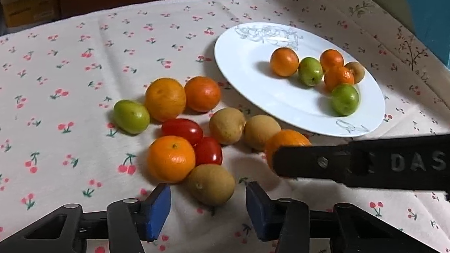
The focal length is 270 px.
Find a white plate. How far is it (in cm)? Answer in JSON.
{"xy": [243, 50], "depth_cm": 30.2}
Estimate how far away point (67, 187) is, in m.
0.166
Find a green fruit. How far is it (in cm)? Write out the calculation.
Pixel: (130, 116)
Opposite edges: (122, 129), (138, 103)
Apparent size = √((138 - 122)² + (129 - 103)²) = 31 px
Physical size ≈ 2.4 cm
Distance = focal length · physical size / apparent size = 270 · 2.4 / 31 = 20.9 cm
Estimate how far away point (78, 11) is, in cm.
37.3
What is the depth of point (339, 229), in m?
0.082
